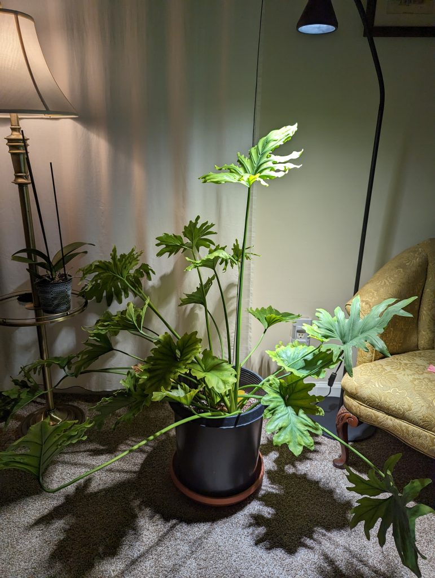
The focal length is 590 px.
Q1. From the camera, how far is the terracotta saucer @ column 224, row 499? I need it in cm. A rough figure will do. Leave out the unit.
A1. 197

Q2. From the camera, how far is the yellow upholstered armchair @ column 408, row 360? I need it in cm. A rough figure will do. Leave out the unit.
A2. 212

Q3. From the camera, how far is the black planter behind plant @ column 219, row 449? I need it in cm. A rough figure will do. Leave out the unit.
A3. 191

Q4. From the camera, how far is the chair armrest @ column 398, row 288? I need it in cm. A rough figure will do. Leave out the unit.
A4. 218

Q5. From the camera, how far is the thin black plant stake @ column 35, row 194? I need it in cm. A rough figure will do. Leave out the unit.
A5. 200

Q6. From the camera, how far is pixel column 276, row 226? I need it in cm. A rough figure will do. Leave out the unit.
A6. 243

